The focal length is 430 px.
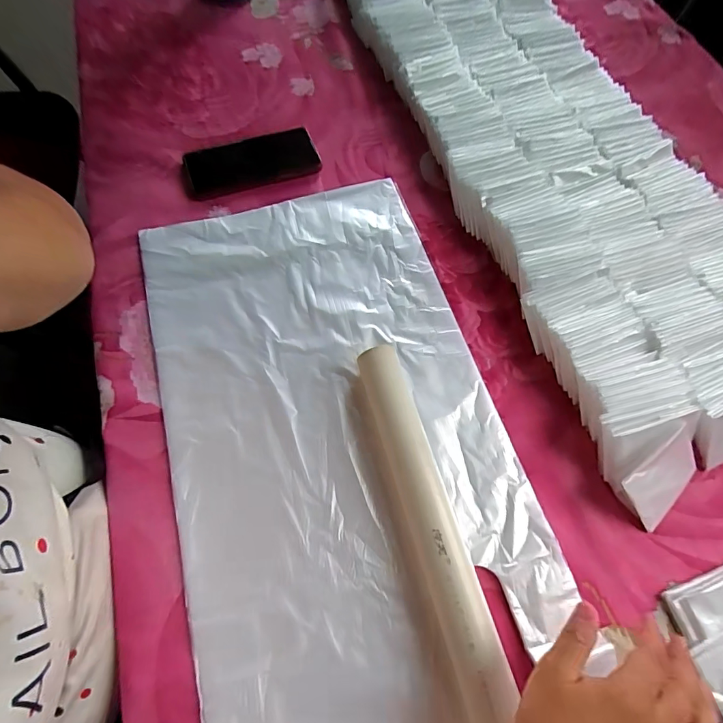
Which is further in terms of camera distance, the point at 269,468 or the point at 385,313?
the point at 385,313

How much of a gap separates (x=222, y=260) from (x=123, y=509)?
271 millimetres

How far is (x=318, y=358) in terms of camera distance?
44.2 centimetres

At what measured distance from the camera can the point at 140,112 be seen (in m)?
0.570

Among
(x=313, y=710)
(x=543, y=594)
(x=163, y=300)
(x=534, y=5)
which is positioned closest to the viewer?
(x=313, y=710)

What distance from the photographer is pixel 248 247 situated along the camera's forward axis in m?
0.491

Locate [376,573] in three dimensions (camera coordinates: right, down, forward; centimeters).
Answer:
(1.3, 17.8, 36.0)

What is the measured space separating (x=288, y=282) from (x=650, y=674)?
437 mm

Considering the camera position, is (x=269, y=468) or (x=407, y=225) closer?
(x=269, y=468)

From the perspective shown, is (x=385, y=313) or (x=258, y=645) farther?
(x=385, y=313)

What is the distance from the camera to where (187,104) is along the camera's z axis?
563 millimetres

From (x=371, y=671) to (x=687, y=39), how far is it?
3.196 feet

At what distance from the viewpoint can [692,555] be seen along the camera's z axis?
1.233ft

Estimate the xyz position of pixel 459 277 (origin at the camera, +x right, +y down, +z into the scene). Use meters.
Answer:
(0.113, -0.097, 0.496)

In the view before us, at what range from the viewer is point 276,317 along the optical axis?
459mm

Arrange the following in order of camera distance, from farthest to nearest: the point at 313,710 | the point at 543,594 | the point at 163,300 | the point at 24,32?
the point at 24,32
the point at 163,300
the point at 543,594
the point at 313,710

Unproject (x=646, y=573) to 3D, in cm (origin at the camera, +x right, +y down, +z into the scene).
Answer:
(24.6, 18.3, 37.0)

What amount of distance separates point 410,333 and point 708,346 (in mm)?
289

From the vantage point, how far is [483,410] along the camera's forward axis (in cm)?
42.2

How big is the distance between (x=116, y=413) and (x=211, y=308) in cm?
13.7

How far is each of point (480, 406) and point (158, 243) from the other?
39.0 cm

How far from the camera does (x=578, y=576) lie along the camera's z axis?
366 millimetres

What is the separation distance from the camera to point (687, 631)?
34.7 cm
